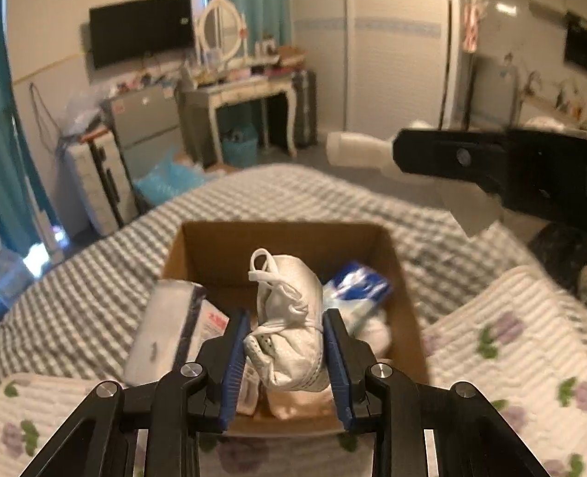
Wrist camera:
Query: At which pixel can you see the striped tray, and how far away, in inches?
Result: There isn't a striped tray in this view.
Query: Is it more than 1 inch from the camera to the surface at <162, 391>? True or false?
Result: True.
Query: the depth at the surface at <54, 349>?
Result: 9 inches.
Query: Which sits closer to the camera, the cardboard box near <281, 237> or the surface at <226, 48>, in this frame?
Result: The cardboard box near <281, 237>.
